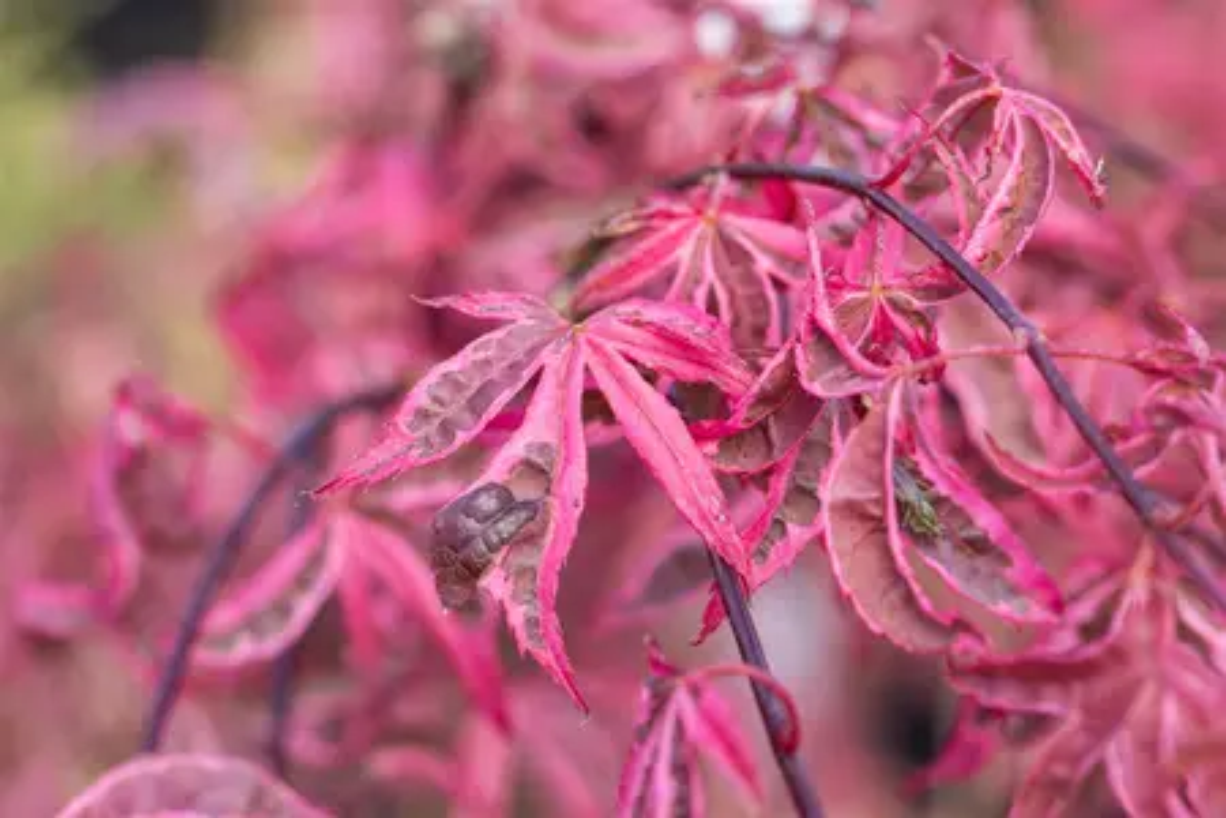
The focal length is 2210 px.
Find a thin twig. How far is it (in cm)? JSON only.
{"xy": [235, 543], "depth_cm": 36.6}
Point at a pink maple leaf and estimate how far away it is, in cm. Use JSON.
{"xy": [554, 445], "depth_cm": 29.7}
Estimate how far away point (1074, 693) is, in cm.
31.9
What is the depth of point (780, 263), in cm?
32.8
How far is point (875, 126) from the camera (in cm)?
34.6
